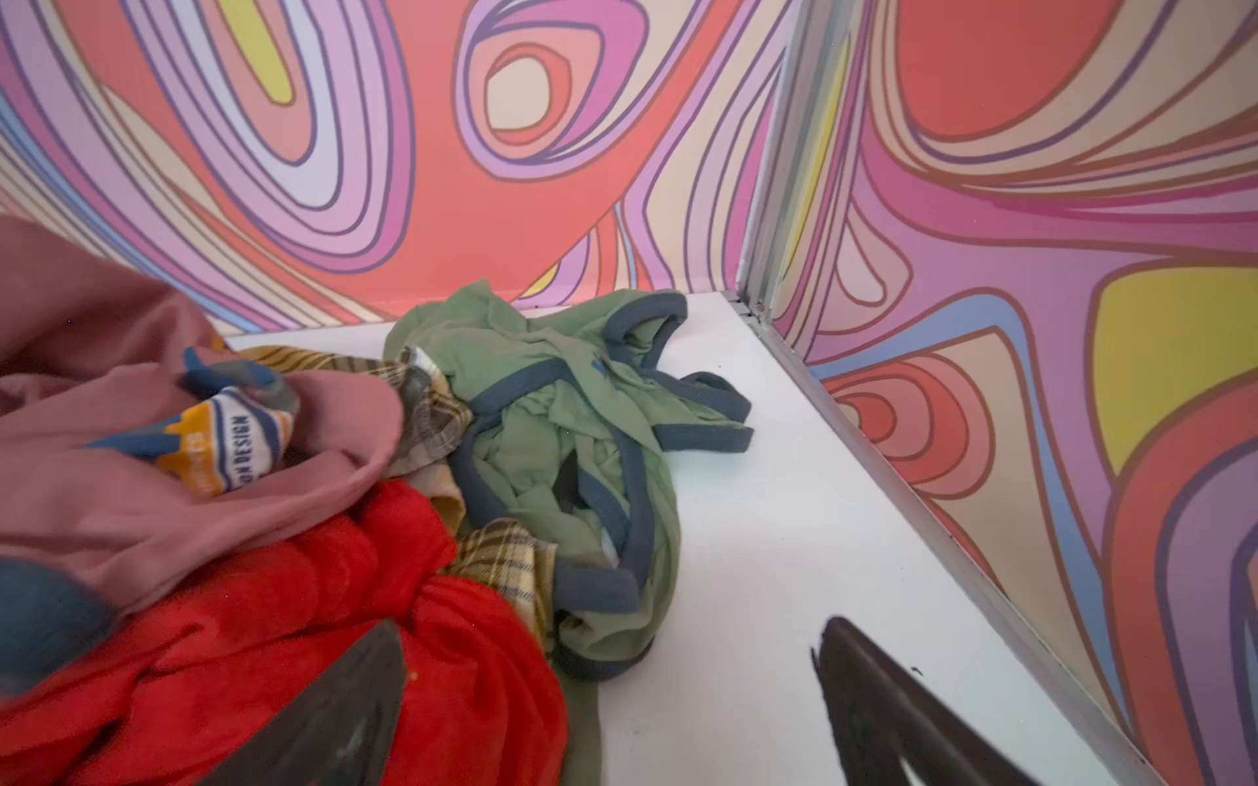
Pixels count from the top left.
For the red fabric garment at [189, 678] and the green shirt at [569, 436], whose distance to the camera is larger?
the green shirt
